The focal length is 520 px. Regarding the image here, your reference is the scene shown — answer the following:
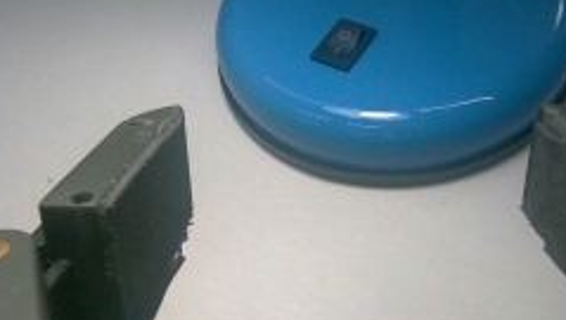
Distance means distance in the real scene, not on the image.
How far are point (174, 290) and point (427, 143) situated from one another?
9.2 centimetres

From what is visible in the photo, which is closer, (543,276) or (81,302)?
(81,302)

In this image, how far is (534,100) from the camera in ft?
0.52

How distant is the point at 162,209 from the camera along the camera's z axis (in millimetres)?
88

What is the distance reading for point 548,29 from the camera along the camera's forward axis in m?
0.16

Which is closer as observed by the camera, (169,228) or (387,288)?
(169,228)

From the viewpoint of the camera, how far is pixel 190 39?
230mm

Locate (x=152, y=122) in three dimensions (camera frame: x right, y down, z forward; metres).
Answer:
(-0.023, -0.007, 0.095)

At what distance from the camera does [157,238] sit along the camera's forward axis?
8.7 centimetres

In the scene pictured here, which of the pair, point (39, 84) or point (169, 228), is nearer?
point (169, 228)

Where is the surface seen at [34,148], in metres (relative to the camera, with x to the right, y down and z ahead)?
(-0.098, -0.005, 0.212)

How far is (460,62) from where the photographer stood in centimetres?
16.2

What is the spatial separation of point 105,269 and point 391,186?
0.374 feet

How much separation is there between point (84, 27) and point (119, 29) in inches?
0.79

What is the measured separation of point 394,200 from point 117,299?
11.0cm

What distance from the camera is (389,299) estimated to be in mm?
150

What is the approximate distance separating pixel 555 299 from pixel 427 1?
106 mm

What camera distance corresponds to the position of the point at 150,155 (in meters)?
0.08

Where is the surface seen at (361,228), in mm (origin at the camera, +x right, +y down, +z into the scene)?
(25, 22, 164)

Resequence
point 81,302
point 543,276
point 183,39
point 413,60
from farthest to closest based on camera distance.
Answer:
point 183,39, point 413,60, point 543,276, point 81,302

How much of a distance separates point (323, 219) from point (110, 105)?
0.11 m

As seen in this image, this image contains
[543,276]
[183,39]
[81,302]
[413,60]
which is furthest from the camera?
[183,39]

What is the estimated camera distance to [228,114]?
20.1cm
